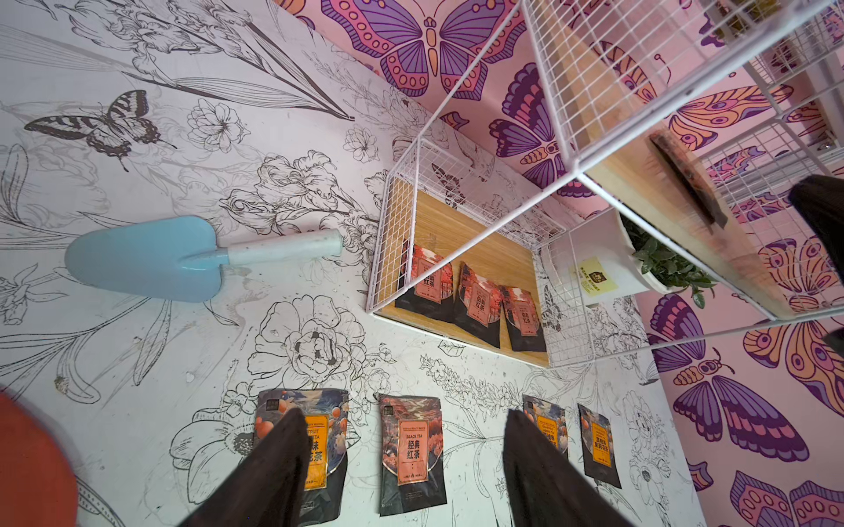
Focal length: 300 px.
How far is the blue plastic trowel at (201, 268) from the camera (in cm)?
25.4
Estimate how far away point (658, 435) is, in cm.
54.1
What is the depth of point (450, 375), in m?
0.348
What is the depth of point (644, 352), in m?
0.641
